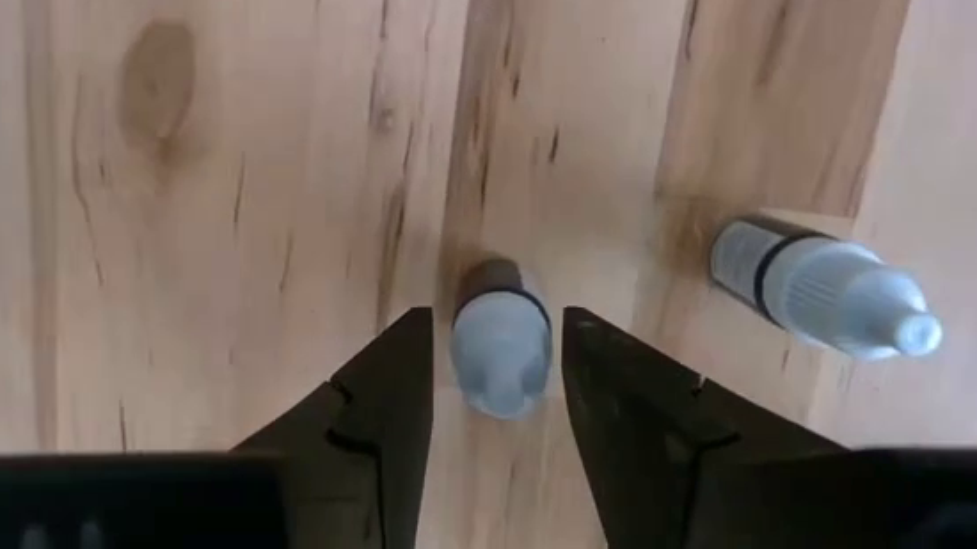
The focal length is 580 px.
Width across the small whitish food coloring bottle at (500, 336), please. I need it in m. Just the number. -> 0.017
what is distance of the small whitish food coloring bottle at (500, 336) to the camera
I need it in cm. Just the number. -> 9.6
